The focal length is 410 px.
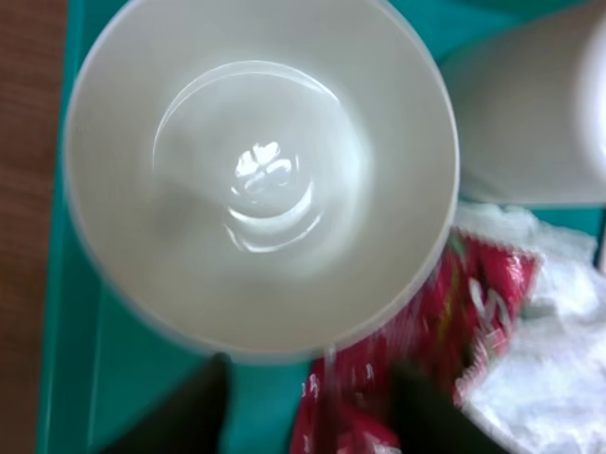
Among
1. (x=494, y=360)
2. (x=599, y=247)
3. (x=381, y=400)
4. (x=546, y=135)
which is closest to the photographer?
(x=546, y=135)

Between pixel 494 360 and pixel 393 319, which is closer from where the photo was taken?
pixel 494 360

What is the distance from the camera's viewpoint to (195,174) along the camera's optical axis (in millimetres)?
150

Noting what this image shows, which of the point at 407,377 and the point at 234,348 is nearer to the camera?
the point at 407,377

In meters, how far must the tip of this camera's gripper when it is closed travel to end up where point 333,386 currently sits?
0.102

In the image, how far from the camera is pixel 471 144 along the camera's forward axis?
149mm

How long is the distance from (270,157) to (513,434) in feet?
0.566

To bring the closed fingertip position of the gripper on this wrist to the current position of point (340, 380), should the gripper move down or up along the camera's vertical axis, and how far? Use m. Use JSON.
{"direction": "down", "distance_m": 0.036}

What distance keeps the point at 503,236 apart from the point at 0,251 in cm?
21.5

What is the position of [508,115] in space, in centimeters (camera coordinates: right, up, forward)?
(6.5, 3.5, 12.7)

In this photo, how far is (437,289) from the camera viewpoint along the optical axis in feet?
0.505

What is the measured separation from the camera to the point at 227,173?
153 mm

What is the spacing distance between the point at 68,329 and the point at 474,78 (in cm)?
19.6

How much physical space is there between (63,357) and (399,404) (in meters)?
0.163

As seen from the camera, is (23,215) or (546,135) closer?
(546,135)

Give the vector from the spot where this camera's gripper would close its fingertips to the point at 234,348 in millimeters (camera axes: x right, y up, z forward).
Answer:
(-21, -1, 22)

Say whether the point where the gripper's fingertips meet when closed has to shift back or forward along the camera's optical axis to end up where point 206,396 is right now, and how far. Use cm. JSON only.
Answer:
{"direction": "back", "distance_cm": 2.2}

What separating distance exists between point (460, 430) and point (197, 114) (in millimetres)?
129

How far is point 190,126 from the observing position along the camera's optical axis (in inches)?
5.86

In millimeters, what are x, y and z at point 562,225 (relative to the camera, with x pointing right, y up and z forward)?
(125, 1, 193)

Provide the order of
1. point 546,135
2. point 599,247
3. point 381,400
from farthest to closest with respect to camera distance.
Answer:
point 599,247, point 381,400, point 546,135

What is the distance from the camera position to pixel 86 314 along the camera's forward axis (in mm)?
182

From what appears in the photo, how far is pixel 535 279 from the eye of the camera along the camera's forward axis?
16.1 cm

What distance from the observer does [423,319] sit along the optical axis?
16.2 centimetres

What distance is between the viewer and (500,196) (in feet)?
0.510

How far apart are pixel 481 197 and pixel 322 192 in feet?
0.221

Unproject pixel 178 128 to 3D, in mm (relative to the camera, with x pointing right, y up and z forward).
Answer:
(-45, 36, 148)
